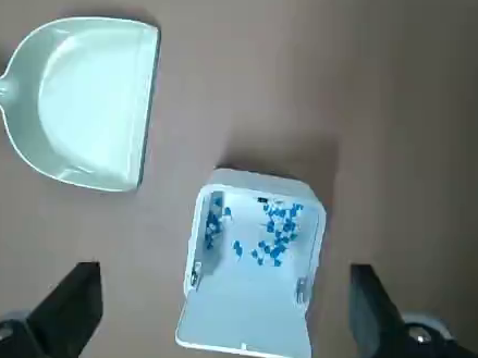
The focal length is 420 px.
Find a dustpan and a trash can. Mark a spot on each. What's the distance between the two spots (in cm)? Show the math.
Dustpan: at (89, 106), depth ≈ 58.6 cm
Trash can: at (255, 264), depth ≈ 60.6 cm
Gap in the image plane ≈ 32.3 cm
Depth gap = 60.6 − 58.6 = 2.0 cm
Distance = √(gap in the image plane² + depth gap²) = √(32.3² + 2.0²) = 32.4 cm
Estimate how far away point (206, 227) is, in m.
0.593
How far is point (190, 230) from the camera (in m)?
0.605
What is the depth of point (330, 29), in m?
0.569
